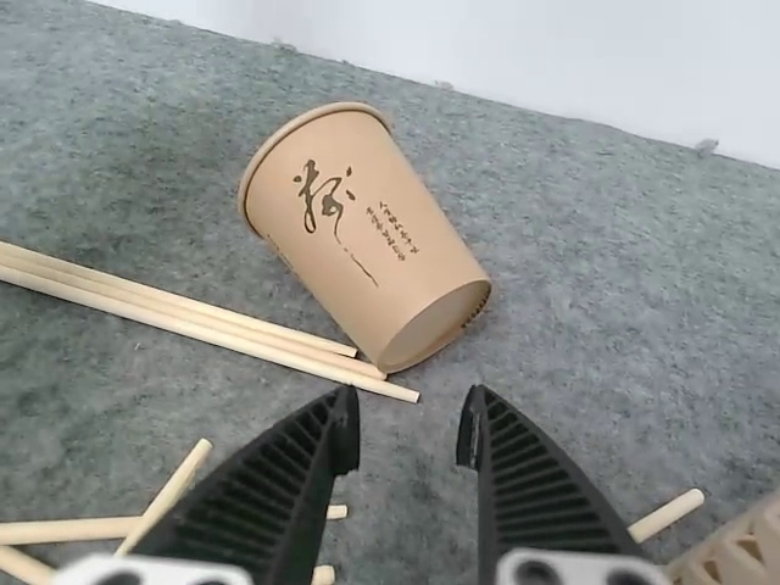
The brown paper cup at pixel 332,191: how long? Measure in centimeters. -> About 10.4 cm.
